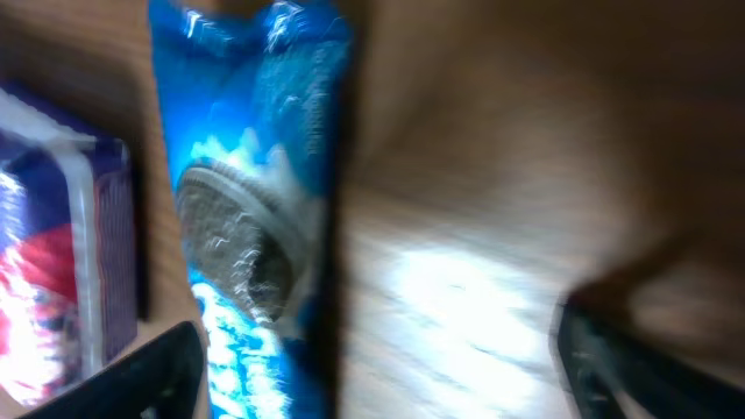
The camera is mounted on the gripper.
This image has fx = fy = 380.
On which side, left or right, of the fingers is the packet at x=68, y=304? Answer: left
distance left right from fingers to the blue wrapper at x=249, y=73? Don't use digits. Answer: left one inch
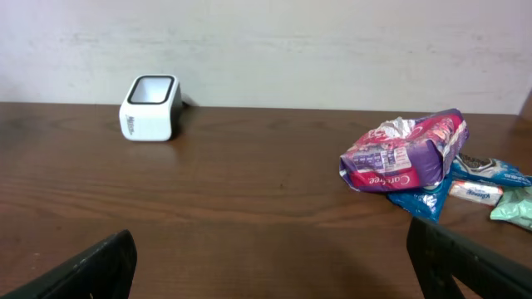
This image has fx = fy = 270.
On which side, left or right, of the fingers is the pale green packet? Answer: right
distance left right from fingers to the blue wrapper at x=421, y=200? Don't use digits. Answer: right eight inches
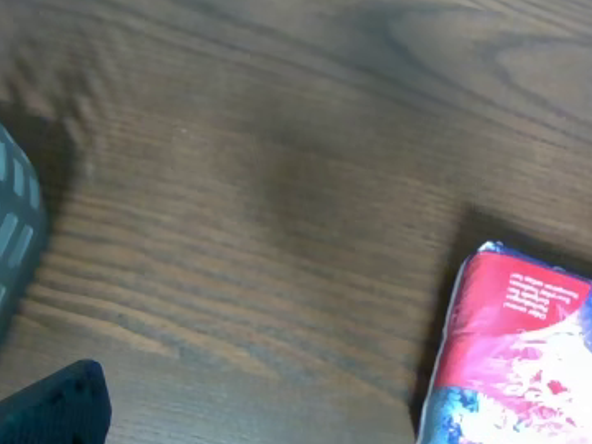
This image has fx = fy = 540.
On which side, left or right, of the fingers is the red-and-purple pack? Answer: right
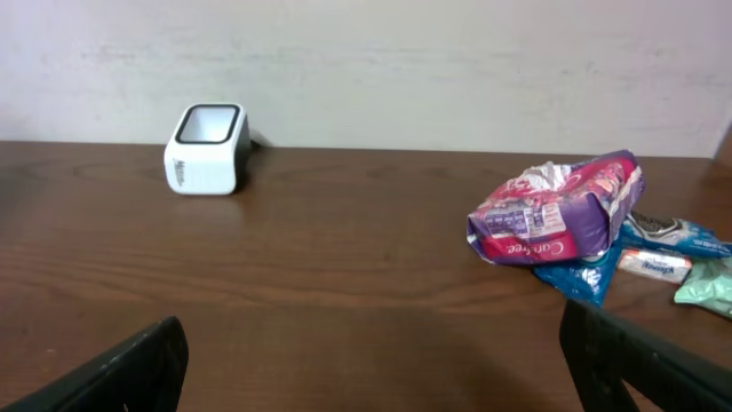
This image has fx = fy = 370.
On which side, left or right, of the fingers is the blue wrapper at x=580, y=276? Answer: right
